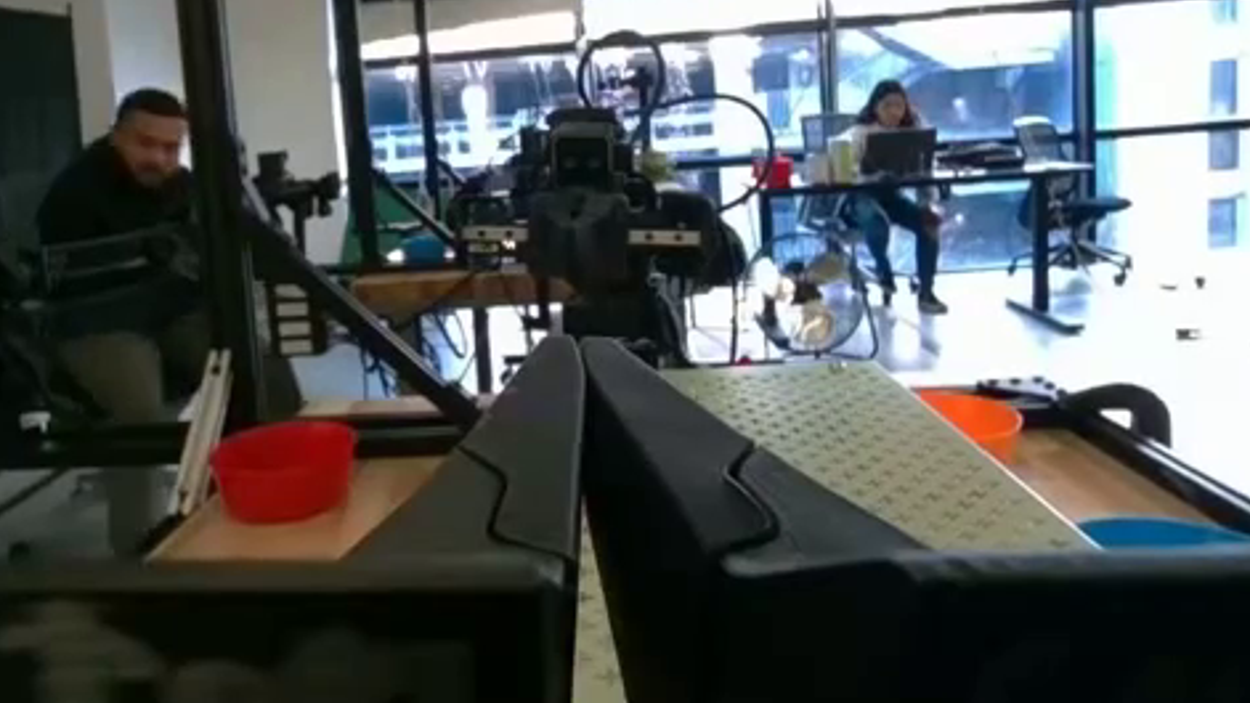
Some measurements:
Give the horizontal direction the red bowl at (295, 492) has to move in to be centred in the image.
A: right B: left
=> A: right
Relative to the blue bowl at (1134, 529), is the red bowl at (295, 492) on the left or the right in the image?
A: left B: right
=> A: left
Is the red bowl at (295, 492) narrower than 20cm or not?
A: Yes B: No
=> A: Yes
